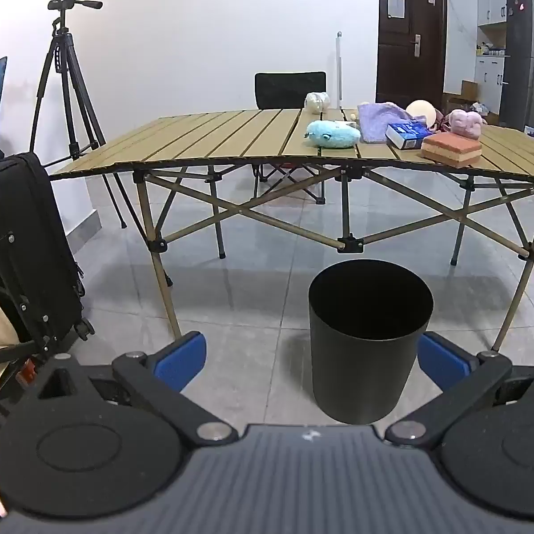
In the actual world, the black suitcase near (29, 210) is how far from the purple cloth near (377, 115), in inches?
approximately 31.2 inches

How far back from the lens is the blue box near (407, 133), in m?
approximately 0.526 meters

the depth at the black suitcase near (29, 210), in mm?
approximately 554 millimeters

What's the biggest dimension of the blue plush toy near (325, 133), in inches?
approximately 3.4 inches

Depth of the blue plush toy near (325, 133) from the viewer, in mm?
approximately 503 millimeters

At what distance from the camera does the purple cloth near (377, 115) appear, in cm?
approximately 57.5 centimeters

